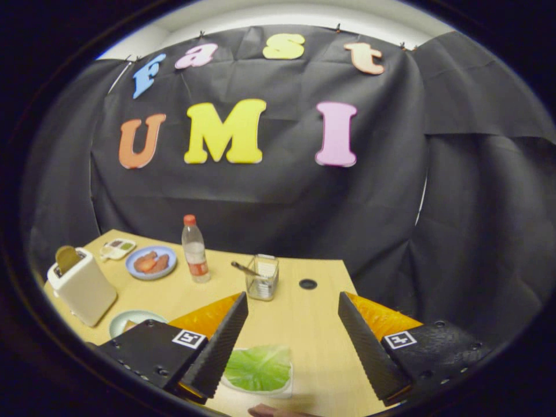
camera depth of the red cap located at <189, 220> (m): 0.437
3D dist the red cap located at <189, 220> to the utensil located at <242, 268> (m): 0.196
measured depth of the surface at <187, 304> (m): 0.383
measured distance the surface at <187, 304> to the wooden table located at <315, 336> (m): 0.329
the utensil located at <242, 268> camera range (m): 0.373
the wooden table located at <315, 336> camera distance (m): 0.314
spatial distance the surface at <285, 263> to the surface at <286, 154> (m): 0.466
